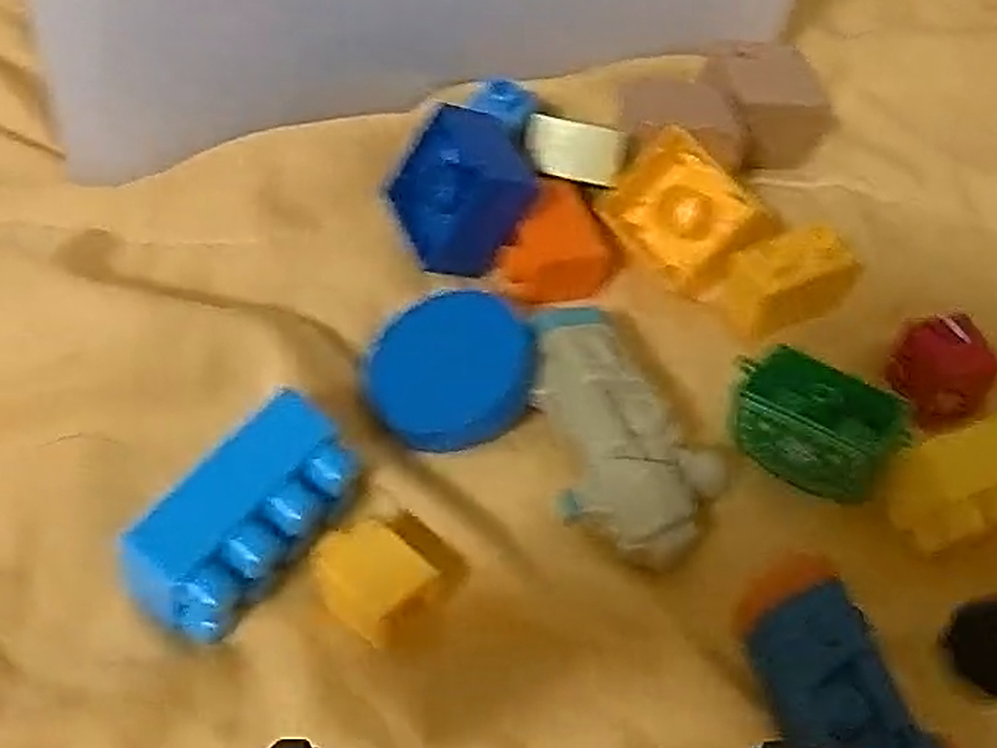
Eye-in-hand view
With the gripper camera view in mind, would the green brick seen at column 814, row 421 be narrower than 3 inches?
Yes
Is the dark teal train seen at column 843, row 678 to the right of the blue disc or to the left of it, in the image?
Right
Where the long blue brick seen at column 241, row 517 is the reference, is the grey-green toy train seen at column 631, row 443 right or left of it in the photo?
Right
Where the grey-green toy train seen at column 631, row 443 is the reference, is the green brick seen at column 814, row 421 right or left of it in the photo?
Right
which way does the long blue brick seen at column 241, row 517 move in the image to get to the blue disc, up or down?
Up
To drag the dark teal train seen at column 843, row 678 across to the blue disc, does it go up or down in the image?
Up
